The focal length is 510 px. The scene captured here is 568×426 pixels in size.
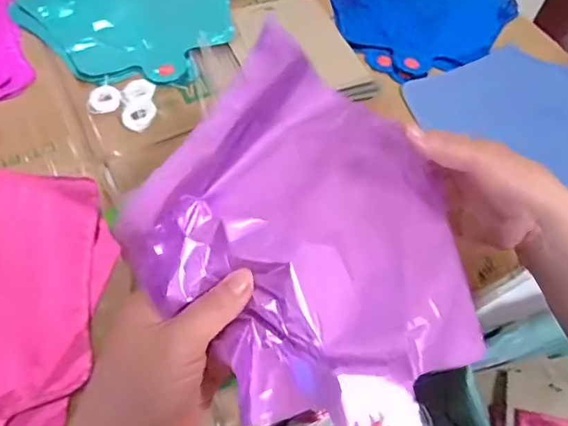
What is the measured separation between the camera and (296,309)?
11.62 inches

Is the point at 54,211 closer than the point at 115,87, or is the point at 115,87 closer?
the point at 54,211

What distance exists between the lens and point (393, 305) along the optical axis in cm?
30.7

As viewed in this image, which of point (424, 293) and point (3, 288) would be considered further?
point (3, 288)

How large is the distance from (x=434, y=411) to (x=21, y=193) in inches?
22.16

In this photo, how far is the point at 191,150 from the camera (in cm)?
27.1

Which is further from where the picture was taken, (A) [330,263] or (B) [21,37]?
(B) [21,37]

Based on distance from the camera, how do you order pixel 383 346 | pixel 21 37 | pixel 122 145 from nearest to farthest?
pixel 383 346, pixel 122 145, pixel 21 37

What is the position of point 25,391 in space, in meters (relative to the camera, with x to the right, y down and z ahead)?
(-0.169, 0.115, 0.350)

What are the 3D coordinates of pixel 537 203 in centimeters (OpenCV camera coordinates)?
(16.1, -0.7, 32.3)

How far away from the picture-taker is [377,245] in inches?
12.76

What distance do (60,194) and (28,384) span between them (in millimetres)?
142

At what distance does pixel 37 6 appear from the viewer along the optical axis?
1.795ft

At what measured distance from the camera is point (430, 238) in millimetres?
330

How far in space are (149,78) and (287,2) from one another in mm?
193

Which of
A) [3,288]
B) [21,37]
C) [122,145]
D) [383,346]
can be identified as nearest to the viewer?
[383,346]

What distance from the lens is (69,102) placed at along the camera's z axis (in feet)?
1.57

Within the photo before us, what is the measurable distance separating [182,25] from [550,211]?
400 millimetres

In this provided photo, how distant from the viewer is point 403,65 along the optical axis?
519 mm

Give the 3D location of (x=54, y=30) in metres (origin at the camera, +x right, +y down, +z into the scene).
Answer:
(-0.243, -0.194, 0.524)

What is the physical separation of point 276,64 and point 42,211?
9.18 inches

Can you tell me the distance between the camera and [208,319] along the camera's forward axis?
278mm

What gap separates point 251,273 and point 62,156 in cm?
24.8
